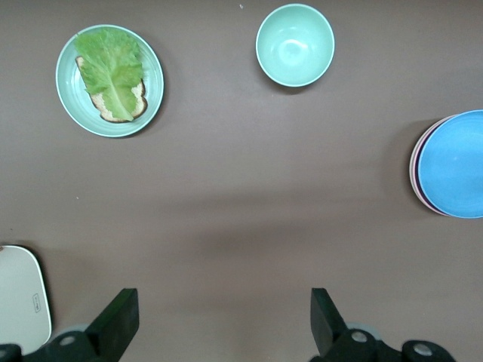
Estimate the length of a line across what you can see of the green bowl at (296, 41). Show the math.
Physical size ~ 13.7 cm
Opposite edges: (256, 45), (334, 45)
Size in pixels = 334 - 256 = 78 px
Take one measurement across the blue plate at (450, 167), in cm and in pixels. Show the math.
Physical size ~ 18.6 cm
Opposite edges: (450, 119), (450, 215)
Size in pixels = 215 - 119 = 96 px
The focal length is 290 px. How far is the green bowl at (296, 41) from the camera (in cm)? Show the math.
Depth = focal length * physical size / size in pixels = 290 * 13.7 / 78 = 50.9 cm
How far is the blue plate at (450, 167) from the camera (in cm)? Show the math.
Depth = focal length * physical size / size in pixels = 290 * 18.6 / 96 = 56.2 cm
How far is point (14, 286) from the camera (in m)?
0.559
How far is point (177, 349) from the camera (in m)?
0.652
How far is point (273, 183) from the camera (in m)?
0.588
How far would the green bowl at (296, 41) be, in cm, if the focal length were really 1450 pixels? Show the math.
Depth = focal length * physical size / size in pixels = 1450 * 13.7 / 78 = 254.7 cm
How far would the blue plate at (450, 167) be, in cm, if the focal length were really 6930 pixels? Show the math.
Depth = focal length * physical size / size in pixels = 6930 * 18.6 / 96 = 1342.7 cm
